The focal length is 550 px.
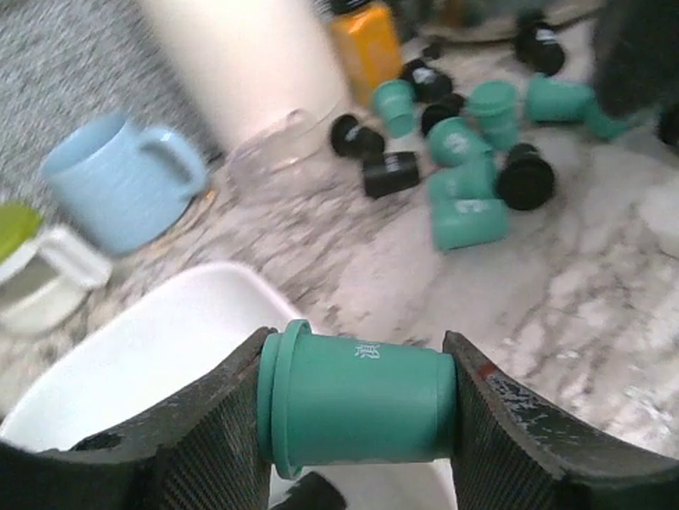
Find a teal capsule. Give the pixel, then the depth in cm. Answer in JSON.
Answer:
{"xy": [368, 399], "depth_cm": 11.3}

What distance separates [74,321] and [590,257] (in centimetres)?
39.1

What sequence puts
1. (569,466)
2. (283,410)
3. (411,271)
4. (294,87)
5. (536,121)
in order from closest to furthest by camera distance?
(569,466) → (283,410) → (411,271) → (536,121) → (294,87)

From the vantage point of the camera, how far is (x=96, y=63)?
524 millimetres

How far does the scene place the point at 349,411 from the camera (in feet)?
0.369

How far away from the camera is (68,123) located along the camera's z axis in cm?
53.1

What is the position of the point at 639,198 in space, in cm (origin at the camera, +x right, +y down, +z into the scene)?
(18.1, -3.4, 31.9)

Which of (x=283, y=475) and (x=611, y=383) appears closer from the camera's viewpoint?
(x=283, y=475)

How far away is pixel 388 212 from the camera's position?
39.8 cm

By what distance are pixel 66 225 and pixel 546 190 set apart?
44.8 cm

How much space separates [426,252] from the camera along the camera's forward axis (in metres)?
0.354

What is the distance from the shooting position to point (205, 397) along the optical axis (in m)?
0.096

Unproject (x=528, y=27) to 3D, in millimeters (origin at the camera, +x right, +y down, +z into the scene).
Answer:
(156, -188, 446)

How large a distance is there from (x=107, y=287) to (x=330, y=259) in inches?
8.11

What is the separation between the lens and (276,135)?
0.446m

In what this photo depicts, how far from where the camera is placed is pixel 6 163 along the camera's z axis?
51.8 cm

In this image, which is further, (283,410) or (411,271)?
(411,271)

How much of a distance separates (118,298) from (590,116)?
1.256ft
